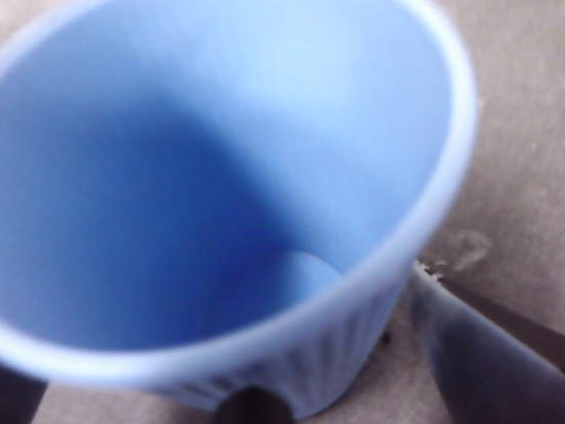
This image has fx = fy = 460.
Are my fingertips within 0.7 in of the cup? No.
